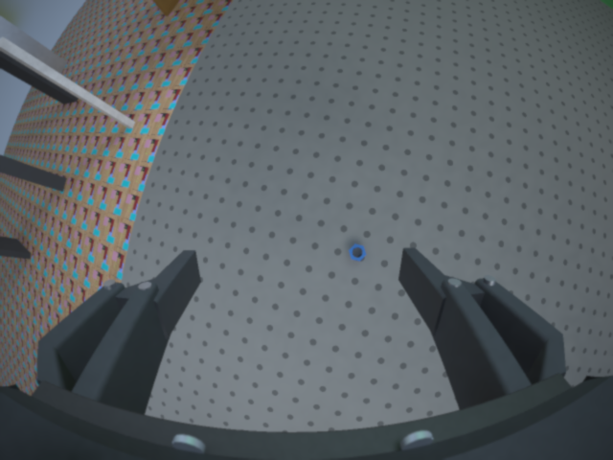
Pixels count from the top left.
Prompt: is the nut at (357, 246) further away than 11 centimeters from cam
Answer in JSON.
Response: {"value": true}

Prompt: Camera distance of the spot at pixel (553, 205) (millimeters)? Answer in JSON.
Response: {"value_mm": 196}

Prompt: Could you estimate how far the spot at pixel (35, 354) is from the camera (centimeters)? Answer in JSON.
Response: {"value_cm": 134.1}

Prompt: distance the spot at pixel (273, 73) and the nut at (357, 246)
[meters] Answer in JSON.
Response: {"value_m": 0.211}

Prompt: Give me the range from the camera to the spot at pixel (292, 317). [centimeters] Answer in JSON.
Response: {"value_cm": 23.6}

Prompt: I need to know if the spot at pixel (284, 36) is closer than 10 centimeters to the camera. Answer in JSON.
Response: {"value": false}

